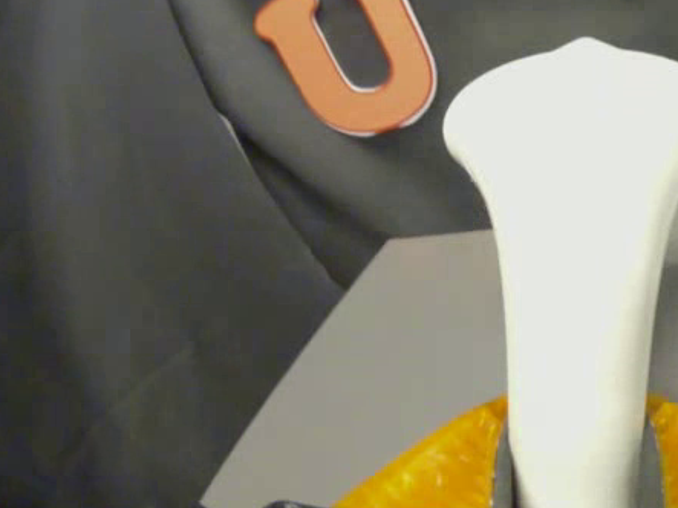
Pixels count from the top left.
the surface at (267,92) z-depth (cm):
79.6
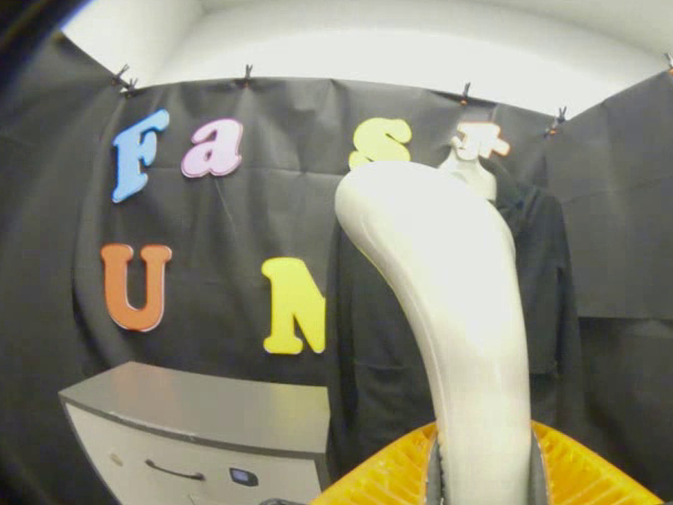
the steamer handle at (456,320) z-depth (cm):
11.4
